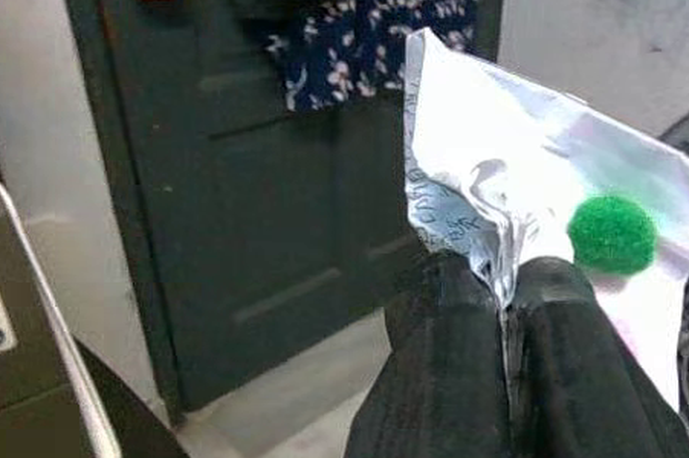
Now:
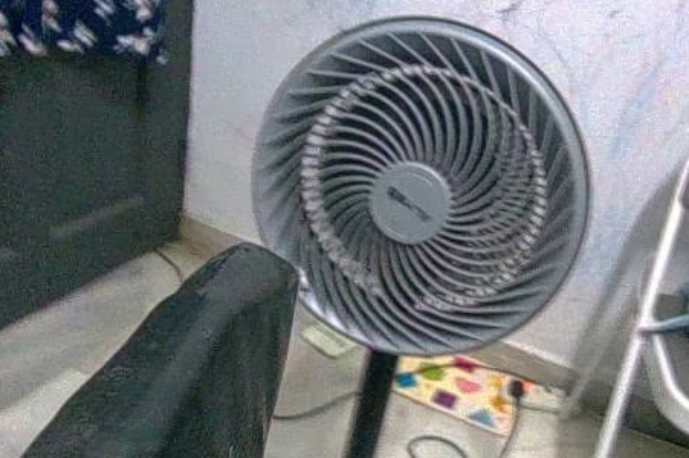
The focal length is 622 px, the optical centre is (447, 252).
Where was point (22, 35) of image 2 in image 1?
[359, 82]
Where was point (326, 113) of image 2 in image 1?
out of view
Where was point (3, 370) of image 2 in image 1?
[326, 378]
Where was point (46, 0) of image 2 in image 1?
[379, 47]
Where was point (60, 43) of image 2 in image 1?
[386, 84]
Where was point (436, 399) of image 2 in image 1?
out of view
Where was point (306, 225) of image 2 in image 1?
hidden
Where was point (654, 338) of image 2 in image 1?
out of view
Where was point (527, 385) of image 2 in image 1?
out of view
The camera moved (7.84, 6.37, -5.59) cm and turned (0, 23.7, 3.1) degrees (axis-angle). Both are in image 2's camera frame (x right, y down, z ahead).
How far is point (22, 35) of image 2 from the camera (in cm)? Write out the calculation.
Same point in image 1: (359, 82)
Lens distortion: small
Without the rotation = (359, 82) rotated by (0, -23.7, -3.1) degrees = (51, 67)
Parallax in y = 67 - 35 = 32 px
Pixels from centre = 67 - 252 = -185 px
Depth = (focal length * move down - pixels from centre * move ahead) / parallax = (622 * 6.37 - (-185) * (-5.59)) / 32 = (3962.14 - 1034.15) / 32 = 2927.99 / 32 = 91.5 cm
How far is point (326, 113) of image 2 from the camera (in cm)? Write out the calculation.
Same point in image 1: out of view, so can't triangulate
Estimated depth ~ 46.8 cm
